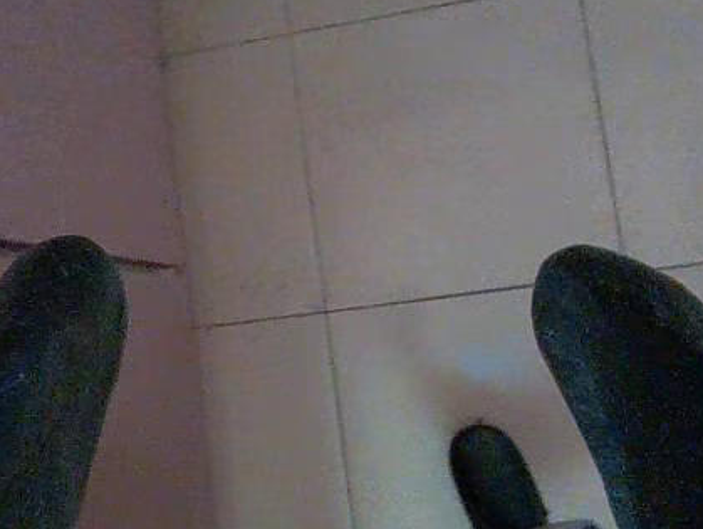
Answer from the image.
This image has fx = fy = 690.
Input: How far does the camera sit from the point at (650, 193) (cm)? Answer in a sentence.
Output: That's 66.0 cm.
Input: The point at (7, 407) or the point at (207, 220): which one is nearer the camera? Tell me briefly.
Output: Going with the point at (7, 407).
Input: what's the gap in depth from the point at (78, 489) to the point at (366, 116)
(in cm) Tell me briefly.
Output: by 60.9 cm
Input: How far does the point at (230, 47) lie from the point of view of this shot (cm)? Answer in a sentence.
Output: The camera is 70.7 cm from the point at (230, 47).
Input: From the camera, how far is the point at (338, 230) (cm)? Tell me briefly.
Output: Depth: 68.8 cm.
